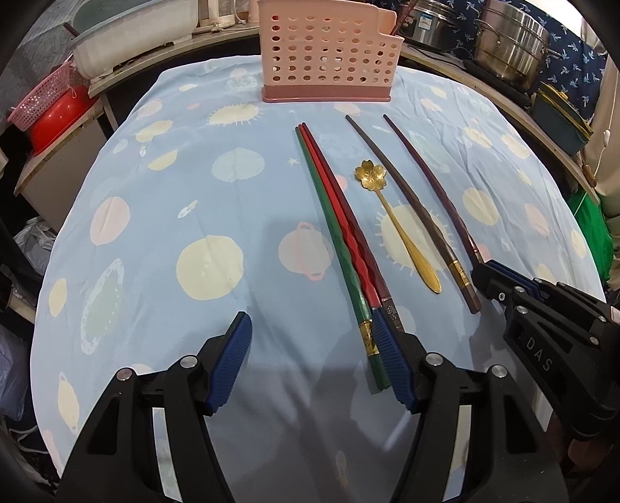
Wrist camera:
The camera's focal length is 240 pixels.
The spot at pixel (379,393) sits one hundred six millimetres from the camera.
The z-distance from the camera to the spot at pixel (472,371) is sixty-eight millimetres.
The spot at pixel (233,71) is farther from the camera than the spot at pixel (456,173) by one hundred six millimetres.
The range from the camera to the spot at pixel (421,88) is three hundred twenty-one millimetres.
The straight-line distance between the spot at pixel (396,383) and the spot at pixel (379,393) is thirty-eight millimetres.
Relative to the camera, the spot at pixel (225,156) sits at a depth of one hundred ninety-eight millimetres.
The spot at pixel (472,371) and the spot at pixel (225,156) sit about two hundred thirty-three millimetres from each other.
In this image, the depth of the spot at pixel (396,383) is roughly seventy-seven millimetres.
